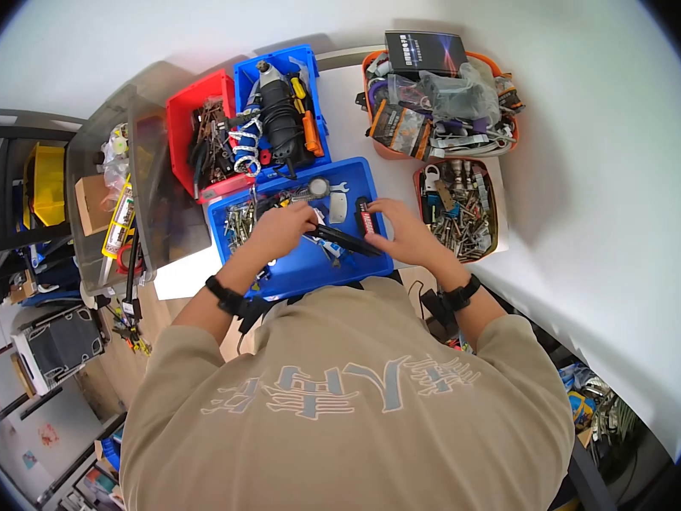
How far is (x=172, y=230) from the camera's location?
0.56 metres

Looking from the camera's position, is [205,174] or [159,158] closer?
[159,158]

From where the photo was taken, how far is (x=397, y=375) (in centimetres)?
22.7

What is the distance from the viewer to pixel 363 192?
2.095 ft

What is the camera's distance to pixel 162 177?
0.53m

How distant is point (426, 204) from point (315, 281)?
1.162 feet

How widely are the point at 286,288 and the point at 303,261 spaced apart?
0.09 m

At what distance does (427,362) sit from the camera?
26.2 centimetres

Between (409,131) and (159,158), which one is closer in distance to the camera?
(409,131)

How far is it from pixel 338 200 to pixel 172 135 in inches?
19.92

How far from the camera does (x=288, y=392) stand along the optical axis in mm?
217

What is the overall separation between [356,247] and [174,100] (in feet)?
2.11

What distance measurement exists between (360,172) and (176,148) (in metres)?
0.51

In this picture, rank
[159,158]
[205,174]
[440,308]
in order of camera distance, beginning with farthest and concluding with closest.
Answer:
[205,174] → [159,158] → [440,308]

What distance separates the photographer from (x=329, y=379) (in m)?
0.25

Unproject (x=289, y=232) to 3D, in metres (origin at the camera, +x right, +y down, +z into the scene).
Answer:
(-0.083, -0.038, 0.417)

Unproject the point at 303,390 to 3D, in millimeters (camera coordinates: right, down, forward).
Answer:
(-34, 129, 226)

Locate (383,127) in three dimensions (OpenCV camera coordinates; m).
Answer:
(0.086, -0.253, 0.468)

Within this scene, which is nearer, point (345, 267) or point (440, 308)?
point (440, 308)

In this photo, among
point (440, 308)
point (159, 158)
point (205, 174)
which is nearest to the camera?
point (440, 308)

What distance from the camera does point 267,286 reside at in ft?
2.33

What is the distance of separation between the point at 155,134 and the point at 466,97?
768 millimetres

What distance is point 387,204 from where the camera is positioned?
462mm
